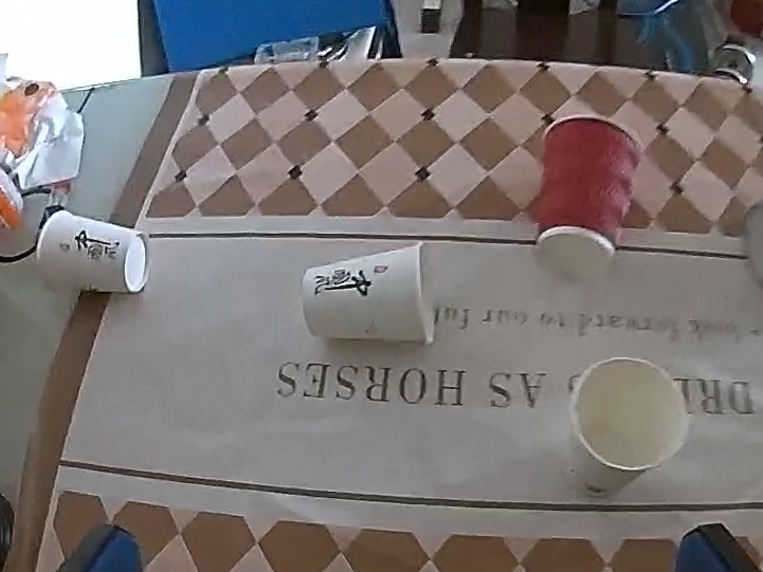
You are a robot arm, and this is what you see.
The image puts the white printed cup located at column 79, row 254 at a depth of 0.510 m.
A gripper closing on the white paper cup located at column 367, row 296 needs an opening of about 0.061 m.
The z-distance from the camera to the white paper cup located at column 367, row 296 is 0.465 m.
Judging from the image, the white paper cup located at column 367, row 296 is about 0.092 m long.
